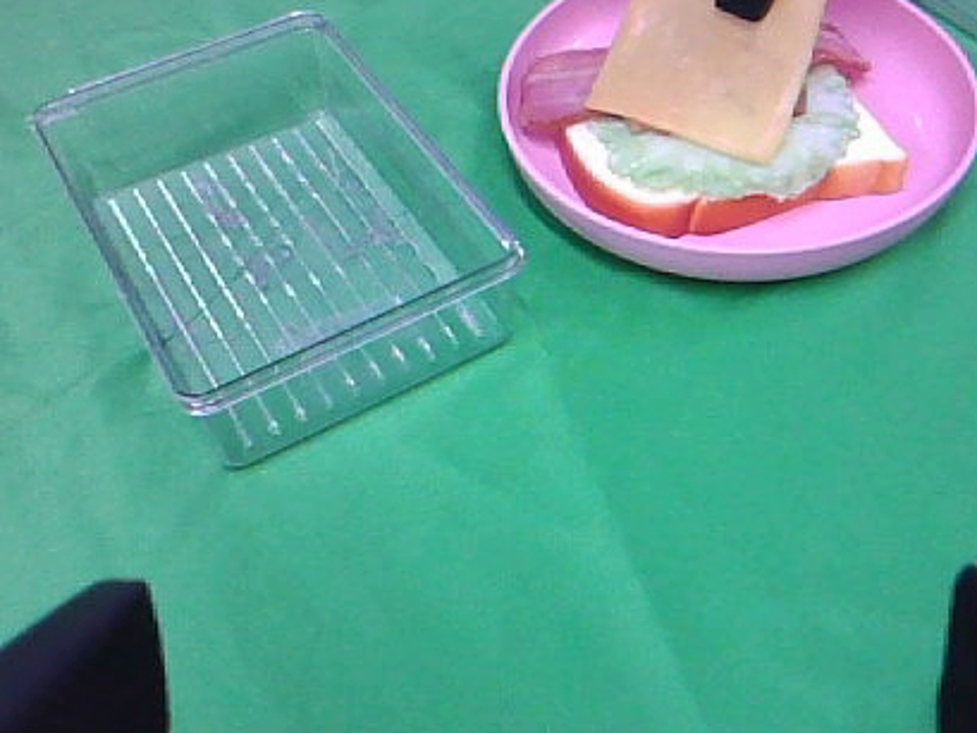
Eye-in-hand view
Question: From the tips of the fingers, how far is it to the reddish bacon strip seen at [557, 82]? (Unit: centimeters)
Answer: 43.9 cm

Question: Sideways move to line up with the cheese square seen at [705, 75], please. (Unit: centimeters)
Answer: 7.5 cm to the right

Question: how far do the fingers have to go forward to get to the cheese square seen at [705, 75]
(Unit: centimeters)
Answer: 42.2 cm

